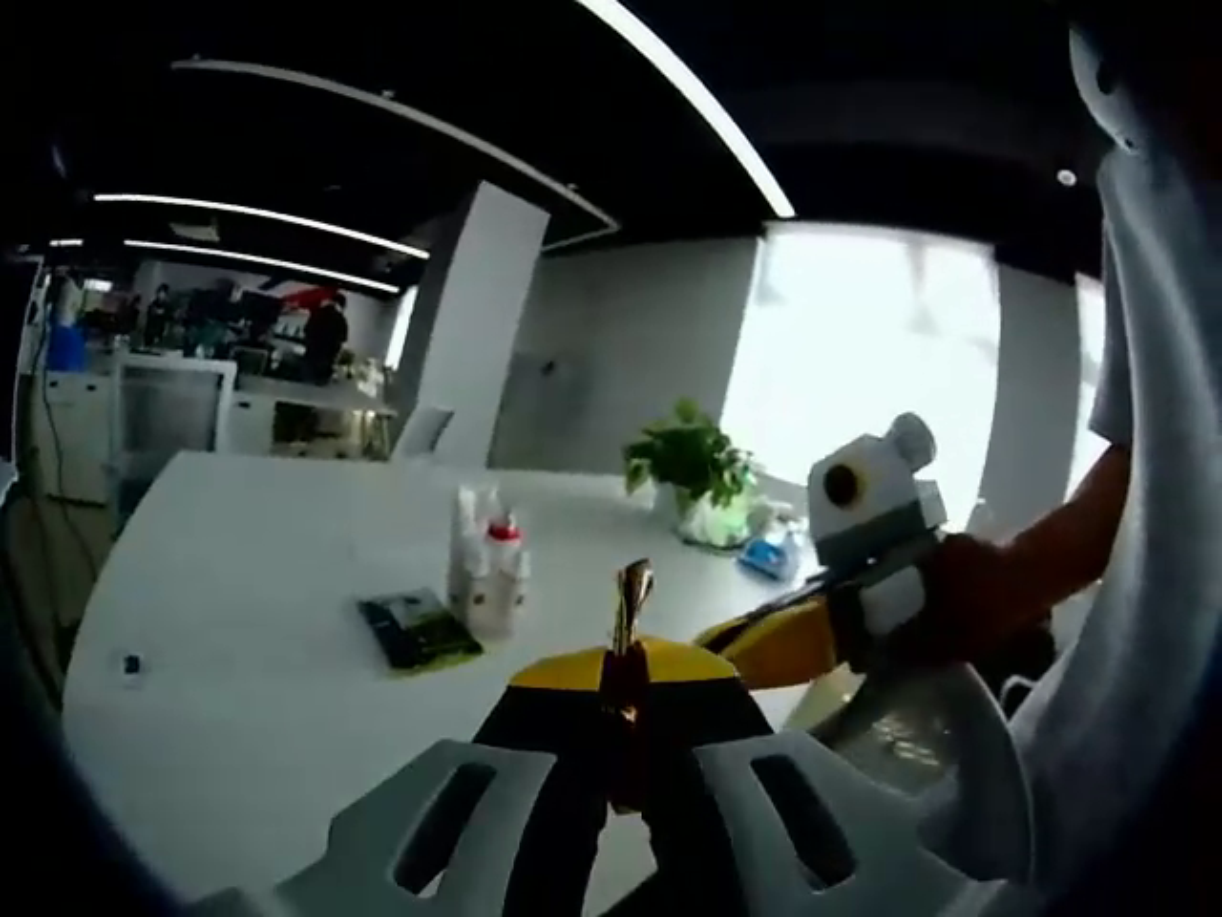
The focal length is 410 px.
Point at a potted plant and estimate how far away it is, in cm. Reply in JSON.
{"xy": [680, 453], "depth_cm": 118.1}
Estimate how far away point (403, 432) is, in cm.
162.7
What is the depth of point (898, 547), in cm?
15.8
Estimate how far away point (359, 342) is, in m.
4.949
